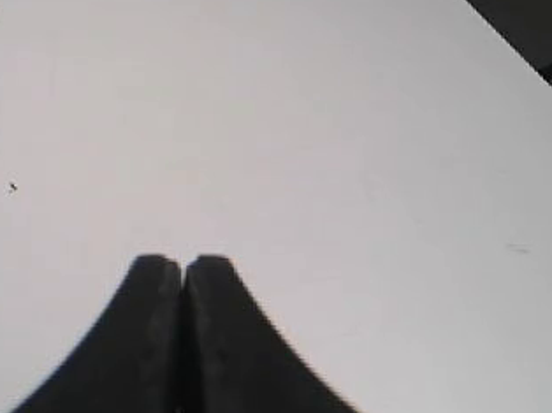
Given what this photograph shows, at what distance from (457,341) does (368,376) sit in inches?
1.53

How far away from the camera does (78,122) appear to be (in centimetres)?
44.5

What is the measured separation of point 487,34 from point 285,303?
253mm

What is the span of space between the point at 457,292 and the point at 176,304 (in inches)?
10.84

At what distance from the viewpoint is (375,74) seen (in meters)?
0.487

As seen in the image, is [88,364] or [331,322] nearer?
[88,364]

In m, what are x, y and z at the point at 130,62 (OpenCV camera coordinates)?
(-0.084, -0.083, 0.493)

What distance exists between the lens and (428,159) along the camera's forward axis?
0.429m

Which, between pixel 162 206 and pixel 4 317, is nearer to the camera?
pixel 4 317

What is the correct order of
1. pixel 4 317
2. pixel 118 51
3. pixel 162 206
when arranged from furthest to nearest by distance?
pixel 118 51, pixel 162 206, pixel 4 317

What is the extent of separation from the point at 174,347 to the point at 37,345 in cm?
25.1

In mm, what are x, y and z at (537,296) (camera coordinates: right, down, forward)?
(101, 34, 362)

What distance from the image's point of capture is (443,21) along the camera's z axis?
21.05 inches

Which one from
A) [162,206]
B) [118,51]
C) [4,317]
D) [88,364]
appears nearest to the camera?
[88,364]

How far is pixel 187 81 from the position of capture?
47.7 centimetres

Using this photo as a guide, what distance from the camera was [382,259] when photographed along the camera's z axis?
37.4 centimetres

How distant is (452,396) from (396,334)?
31mm

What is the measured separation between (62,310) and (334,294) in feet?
0.358

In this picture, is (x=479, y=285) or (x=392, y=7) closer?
(x=479, y=285)

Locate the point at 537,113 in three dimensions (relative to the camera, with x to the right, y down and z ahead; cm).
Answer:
(13.2, -4.8, 46.0)

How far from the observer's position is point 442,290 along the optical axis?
14.26 inches

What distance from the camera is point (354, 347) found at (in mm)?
337

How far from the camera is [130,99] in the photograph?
46.4 cm
